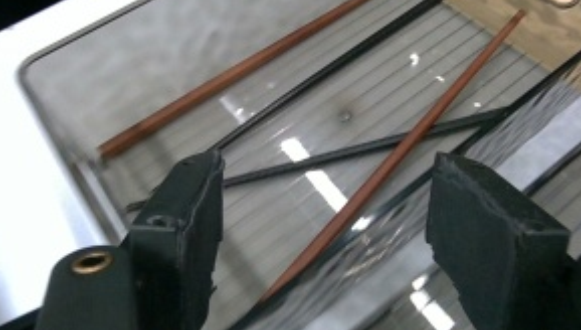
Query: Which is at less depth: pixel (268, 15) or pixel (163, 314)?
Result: pixel (163, 314)
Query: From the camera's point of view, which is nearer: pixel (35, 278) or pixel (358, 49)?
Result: pixel (35, 278)
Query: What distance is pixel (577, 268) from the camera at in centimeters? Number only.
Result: 7
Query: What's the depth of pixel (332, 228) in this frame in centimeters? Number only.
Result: 22
